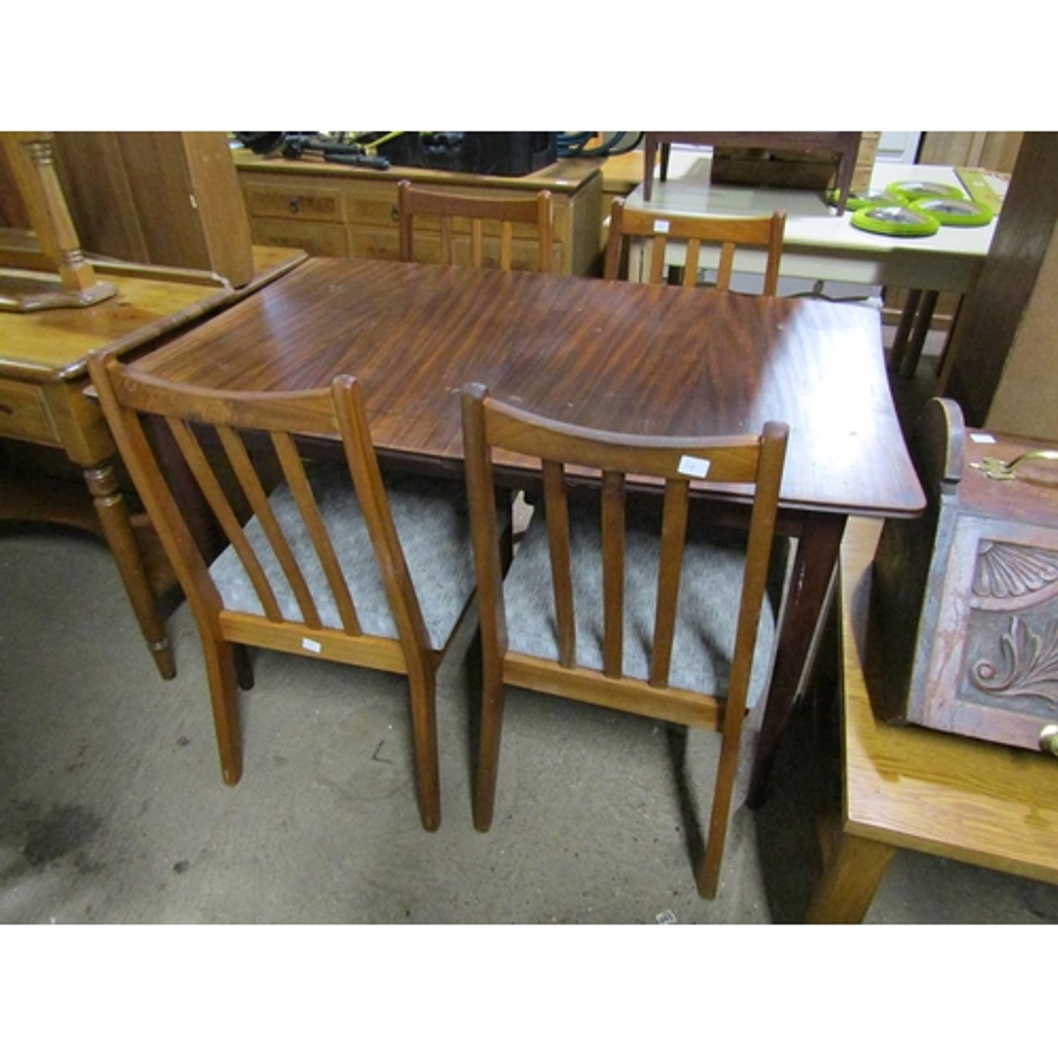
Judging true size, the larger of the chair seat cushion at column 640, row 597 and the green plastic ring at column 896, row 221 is the chair seat cushion.
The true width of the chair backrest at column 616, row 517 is 0.49 m.
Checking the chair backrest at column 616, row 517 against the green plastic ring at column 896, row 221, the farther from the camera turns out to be the green plastic ring.
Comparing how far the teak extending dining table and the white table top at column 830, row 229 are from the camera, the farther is the white table top.
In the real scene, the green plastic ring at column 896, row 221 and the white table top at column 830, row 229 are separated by 0.17 m, point to point.
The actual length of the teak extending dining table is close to 1.38 m.
